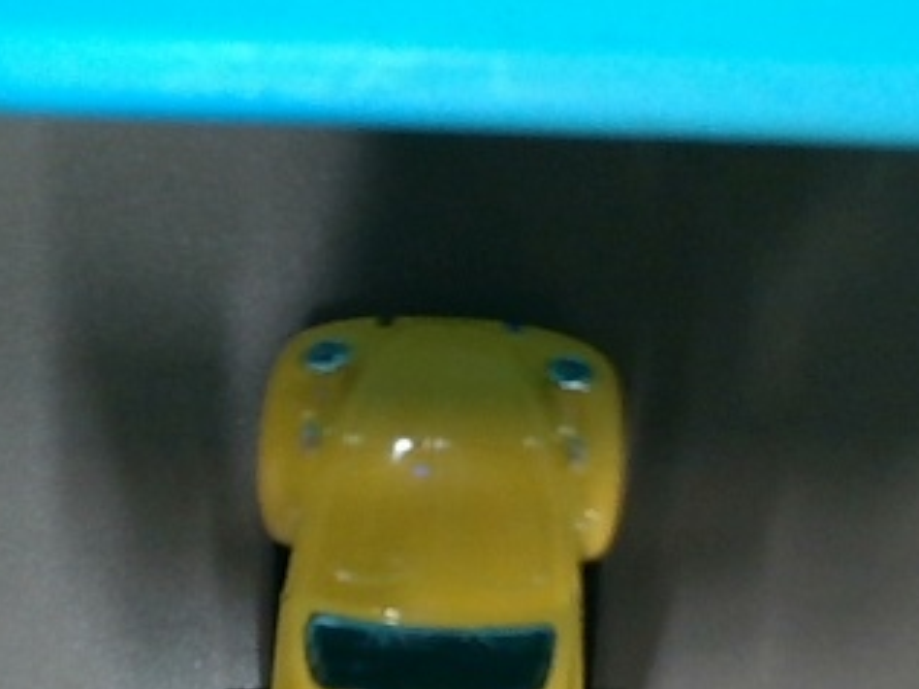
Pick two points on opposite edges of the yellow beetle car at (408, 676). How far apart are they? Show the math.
Physical size ≈ 3.8 cm
Edge pixels: (274, 675), (585, 679)
Size in pixels = √((585 − 274)² + (679 − 675)²) = 311 px
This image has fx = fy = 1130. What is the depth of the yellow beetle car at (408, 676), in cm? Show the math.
Depth = focal length × physical size / size in pixels = 1130 × 3.8 / 311 = 13.8 cm
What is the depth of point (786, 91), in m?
0.153
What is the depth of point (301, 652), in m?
0.134
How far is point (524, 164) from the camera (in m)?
0.157
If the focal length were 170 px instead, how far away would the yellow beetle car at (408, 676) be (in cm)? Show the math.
Depth = focal length × physical size / size in pixels = 170 × 3.8 / 311 = 2.1 cm
